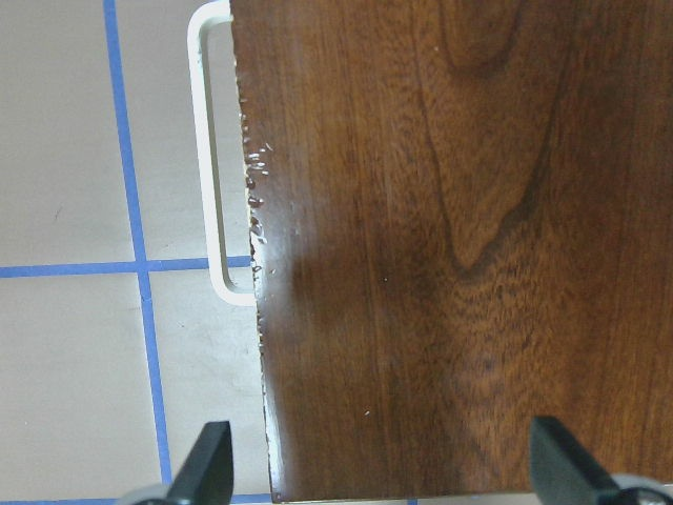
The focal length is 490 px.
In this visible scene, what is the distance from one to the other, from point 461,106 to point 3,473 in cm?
54.3

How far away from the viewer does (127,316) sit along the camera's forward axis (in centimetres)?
44.5

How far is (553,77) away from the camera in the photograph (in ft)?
0.68

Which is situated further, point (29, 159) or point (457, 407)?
point (29, 159)

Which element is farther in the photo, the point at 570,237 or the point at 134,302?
the point at 134,302

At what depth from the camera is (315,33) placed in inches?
8.02

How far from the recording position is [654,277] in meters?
0.22

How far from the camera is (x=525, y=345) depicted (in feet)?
0.76

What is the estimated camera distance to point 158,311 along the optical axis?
44.4cm

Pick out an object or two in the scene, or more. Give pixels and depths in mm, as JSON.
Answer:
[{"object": "whitish handle", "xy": [204, 158], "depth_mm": 269}]

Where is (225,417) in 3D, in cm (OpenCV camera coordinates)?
(-10.8, 15.4, 46.2)

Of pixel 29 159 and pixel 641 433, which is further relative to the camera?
pixel 29 159

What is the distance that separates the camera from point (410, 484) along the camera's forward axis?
245 mm

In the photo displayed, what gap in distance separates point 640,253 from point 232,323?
1.085ft

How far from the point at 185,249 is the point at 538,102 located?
1.057 feet

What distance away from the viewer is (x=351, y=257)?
0.727 feet

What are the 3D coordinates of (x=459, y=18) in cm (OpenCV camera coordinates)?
(5.0, -9.8, 20.2)
